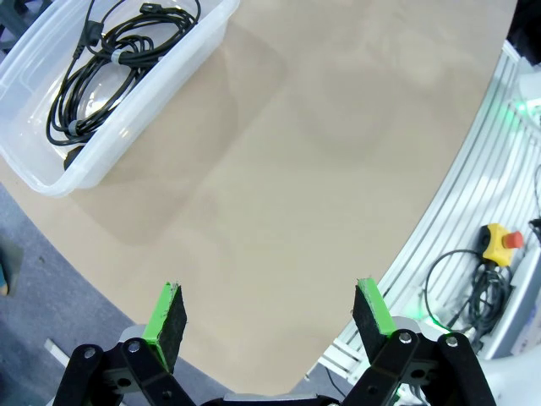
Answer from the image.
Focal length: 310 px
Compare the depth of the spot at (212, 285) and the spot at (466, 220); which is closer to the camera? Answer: the spot at (212, 285)
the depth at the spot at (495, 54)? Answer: 18.2 in
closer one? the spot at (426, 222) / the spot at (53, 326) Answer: the spot at (426, 222)
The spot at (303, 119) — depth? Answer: 16.0 in
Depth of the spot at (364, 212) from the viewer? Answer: 16.2 in
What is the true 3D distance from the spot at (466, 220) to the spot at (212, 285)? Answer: 22.2 in
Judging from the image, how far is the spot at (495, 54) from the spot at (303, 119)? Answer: 19.2 in
